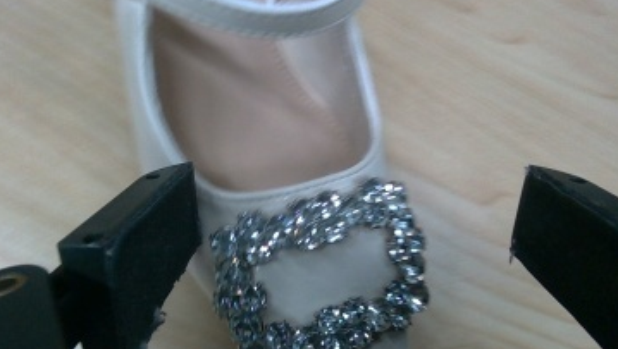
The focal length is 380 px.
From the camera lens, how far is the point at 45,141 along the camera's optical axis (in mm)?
130

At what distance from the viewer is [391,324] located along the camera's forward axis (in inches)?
4.12

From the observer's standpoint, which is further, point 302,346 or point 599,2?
point 599,2

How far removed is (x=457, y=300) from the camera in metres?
0.145

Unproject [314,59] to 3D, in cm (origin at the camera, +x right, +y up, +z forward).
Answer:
(0.2, 5.1, 16.5)

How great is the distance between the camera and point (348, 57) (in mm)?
165

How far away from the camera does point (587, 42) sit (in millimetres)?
217

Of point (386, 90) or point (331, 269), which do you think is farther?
point (386, 90)

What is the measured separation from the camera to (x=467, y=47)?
0.637ft

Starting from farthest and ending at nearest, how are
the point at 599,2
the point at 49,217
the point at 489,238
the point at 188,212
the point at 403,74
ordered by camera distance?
1. the point at 599,2
2. the point at 403,74
3. the point at 489,238
4. the point at 49,217
5. the point at 188,212

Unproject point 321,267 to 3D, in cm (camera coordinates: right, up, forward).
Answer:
(0.4, -2.6, 10.6)

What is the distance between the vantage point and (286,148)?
5.85 inches

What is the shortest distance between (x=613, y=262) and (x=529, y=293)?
0.103 meters

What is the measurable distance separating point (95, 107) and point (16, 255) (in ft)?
0.181

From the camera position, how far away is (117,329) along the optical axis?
6.4cm

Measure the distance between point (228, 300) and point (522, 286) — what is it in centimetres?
12.3

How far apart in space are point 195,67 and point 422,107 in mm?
102

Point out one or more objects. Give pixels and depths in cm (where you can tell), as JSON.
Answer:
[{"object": "shoe", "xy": [255, 105], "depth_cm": 15.4}, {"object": "square rhinestone buckle", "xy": [321, 277], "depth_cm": 10.5}, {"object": "thin strap", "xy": [238, 2]}]
